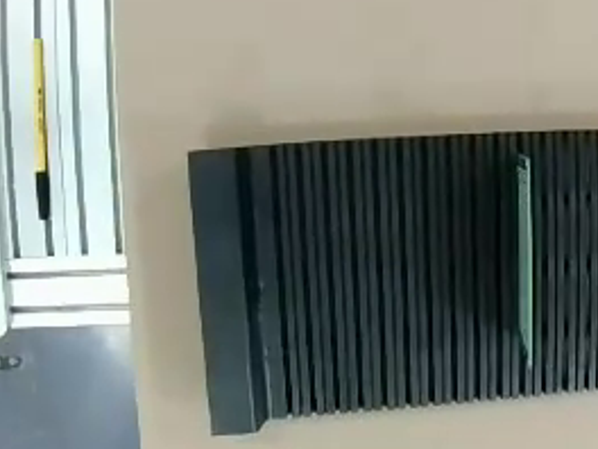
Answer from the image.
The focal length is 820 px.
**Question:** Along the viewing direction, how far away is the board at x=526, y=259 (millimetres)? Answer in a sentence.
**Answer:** The range from the camera to the board at x=526, y=259 is 469mm.

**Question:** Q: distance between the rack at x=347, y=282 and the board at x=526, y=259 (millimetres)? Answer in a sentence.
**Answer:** Between the rack at x=347, y=282 and the board at x=526, y=259, the distance is 114mm.

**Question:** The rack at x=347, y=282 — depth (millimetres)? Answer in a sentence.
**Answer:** Along the camera's viewing axis, the rack at x=347, y=282 is 514mm out.

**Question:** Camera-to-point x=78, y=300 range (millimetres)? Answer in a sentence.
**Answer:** The camera is separated from point x=78, y=300 by 667mm.

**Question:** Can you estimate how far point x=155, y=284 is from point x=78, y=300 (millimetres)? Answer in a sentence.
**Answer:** Measured in 3D, the distance from point x=78, y=300 to point x=155, y=284 is 167mm.

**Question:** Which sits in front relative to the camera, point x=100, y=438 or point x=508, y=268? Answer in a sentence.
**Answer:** Of point x=100, y=438 and point x=508, y=268, the lower depth value goes to point x=508, y=268.

